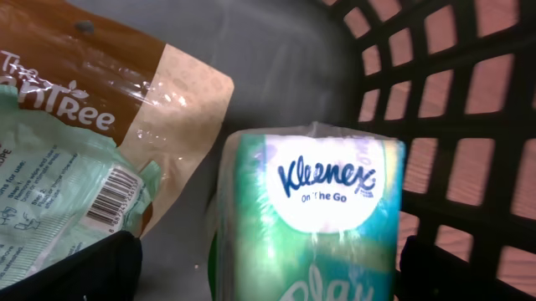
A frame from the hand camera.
the Kleenex pack seen at (310, 185) up/down from approach axis (gripper frame) - 1.4 inches up.
end effector to the packet seen at (77, 196) axial - 0.9 inches.
finger alignment to the packet seen at (77, 196) - 3.2 inches to the left and 0.2 inches up.
the Kleenex pack seen at (310, 185) left/right from fingers - 0.4 inches to the right.
